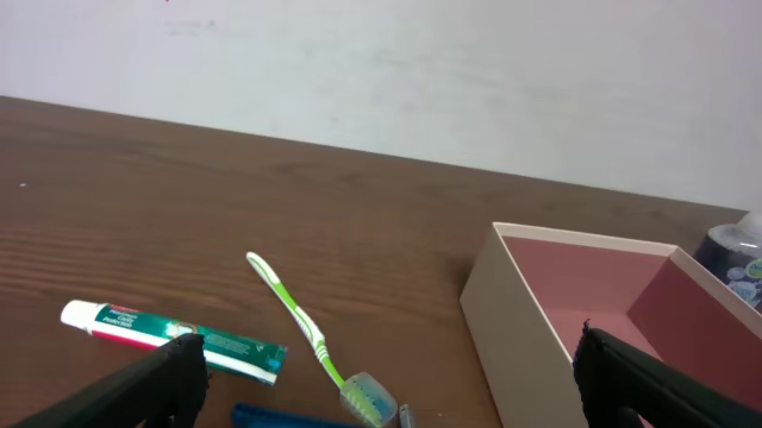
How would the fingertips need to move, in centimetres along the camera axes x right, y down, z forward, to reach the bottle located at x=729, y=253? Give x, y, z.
(33.9, 0.4, 27.9)

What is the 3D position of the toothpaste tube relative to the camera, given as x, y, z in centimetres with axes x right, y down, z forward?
(-9.9, 9.4, 25.8)

